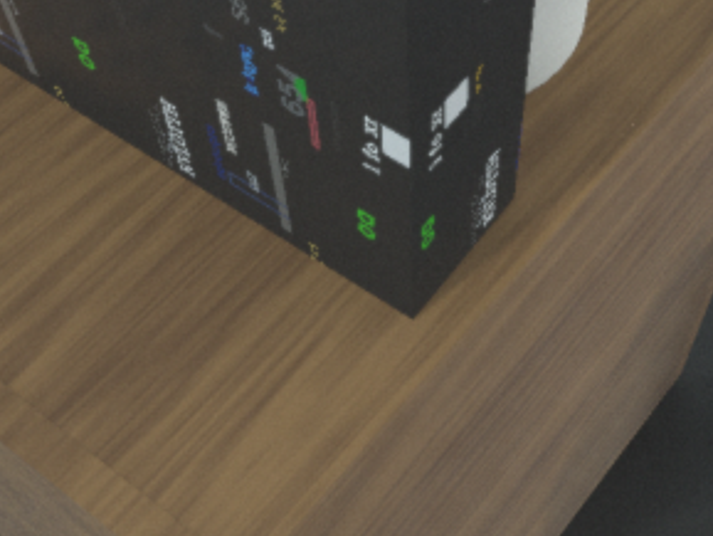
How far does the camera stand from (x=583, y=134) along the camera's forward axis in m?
0.40

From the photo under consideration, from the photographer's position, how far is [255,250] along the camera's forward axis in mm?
377

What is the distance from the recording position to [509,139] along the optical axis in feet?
1.14

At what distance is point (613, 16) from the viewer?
0.42m

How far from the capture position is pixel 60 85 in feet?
1.31

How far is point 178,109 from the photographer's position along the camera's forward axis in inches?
14.04

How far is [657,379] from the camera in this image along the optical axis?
2.529 feet
